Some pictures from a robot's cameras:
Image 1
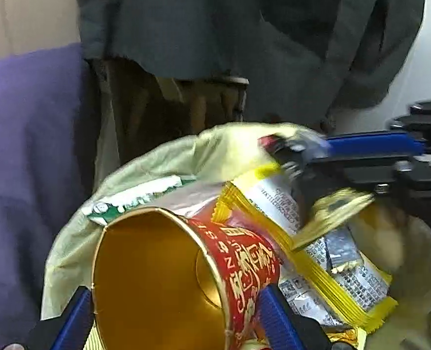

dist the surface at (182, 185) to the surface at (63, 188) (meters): 0.126
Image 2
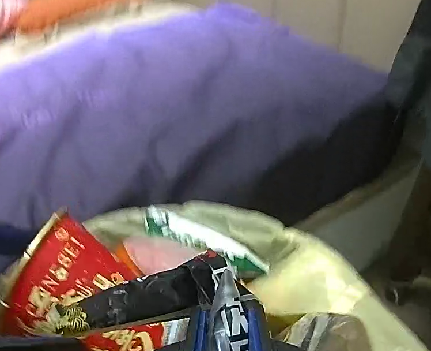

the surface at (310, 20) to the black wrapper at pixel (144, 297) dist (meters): 0.705
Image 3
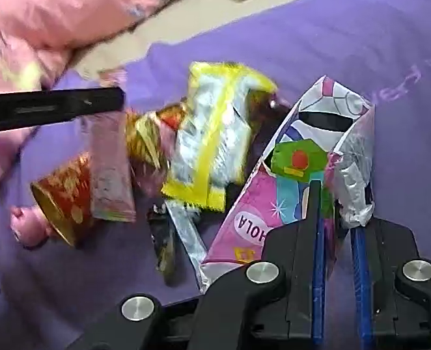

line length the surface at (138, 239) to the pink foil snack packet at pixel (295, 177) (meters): 0.213
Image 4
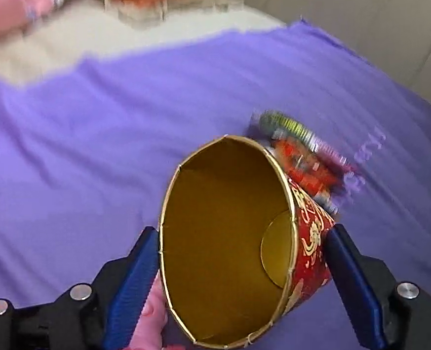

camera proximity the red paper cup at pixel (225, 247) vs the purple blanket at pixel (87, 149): red paper cup
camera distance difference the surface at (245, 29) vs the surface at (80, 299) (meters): 0.630
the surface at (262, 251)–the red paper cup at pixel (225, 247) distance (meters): 0.022
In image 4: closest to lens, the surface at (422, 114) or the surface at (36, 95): surface at (36, 95)
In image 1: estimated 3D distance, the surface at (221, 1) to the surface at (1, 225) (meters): 0.417
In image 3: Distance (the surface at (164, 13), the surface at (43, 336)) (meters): 0.751
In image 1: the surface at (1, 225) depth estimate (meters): 0.180
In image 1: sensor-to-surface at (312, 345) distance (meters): 0.075
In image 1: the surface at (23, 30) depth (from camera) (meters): 0.484
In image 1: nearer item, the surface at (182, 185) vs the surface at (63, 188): surface at (182, 185)
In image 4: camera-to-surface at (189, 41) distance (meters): 0.560
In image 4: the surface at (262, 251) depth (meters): 0.148
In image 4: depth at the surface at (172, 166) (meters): 0.290
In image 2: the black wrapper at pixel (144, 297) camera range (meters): 0.117
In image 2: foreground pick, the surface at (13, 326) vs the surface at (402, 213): surface at (13, 326)
